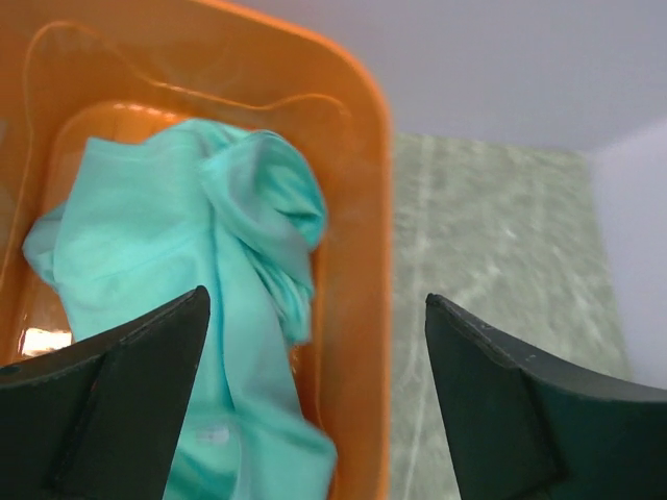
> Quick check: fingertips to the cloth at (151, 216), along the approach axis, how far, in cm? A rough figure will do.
15cm
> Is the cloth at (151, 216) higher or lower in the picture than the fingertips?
higher
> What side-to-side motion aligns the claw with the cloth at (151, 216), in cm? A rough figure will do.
14cm left
